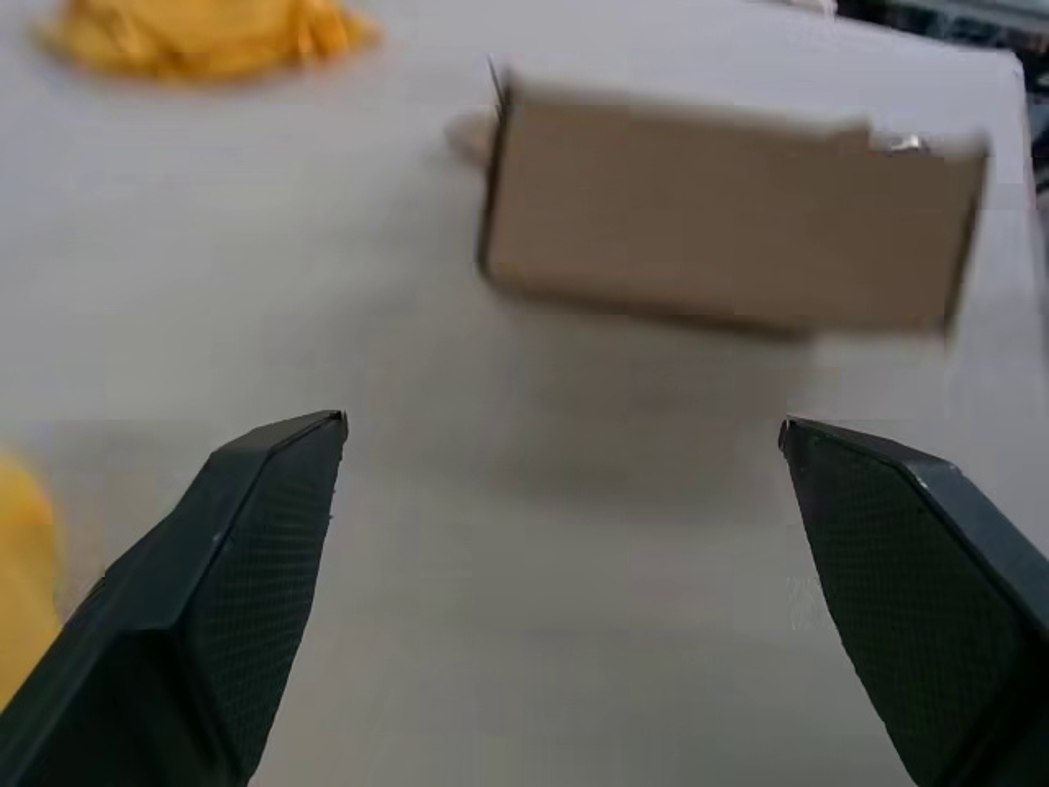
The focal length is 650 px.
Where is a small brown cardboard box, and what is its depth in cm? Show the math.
Pixel: (715, 189)
Edges: (489, 182), (967, 244)
Apparent span = √((967 - 489)² + (244 - 182)²) = 482 px
Real span ≈ 13.9 cm
Distance = focal length · real span / apparent span = 650 · 13.9 / 482 = 18.7 cm
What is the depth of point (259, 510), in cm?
6.9
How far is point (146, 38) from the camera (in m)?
0.401
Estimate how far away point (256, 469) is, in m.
0.072
